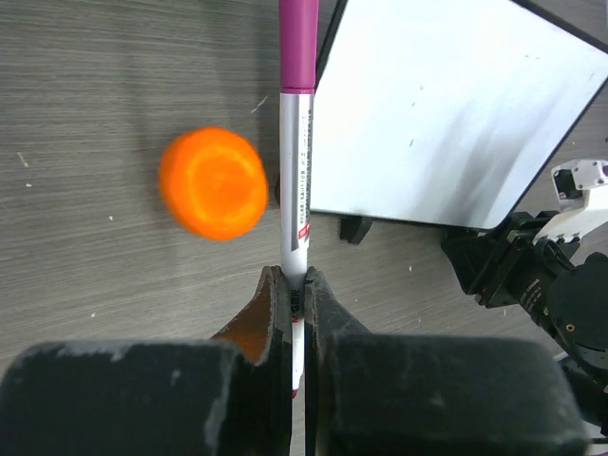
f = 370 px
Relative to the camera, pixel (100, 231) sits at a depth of 28 centimeters.
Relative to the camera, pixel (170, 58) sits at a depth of 30 centimeters.
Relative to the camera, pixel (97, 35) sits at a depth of 28 centimeters.
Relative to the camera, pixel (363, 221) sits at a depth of 36 centimeters.
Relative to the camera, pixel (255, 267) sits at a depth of 33 centimeters.
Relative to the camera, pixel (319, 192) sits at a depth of 32 centimeters.
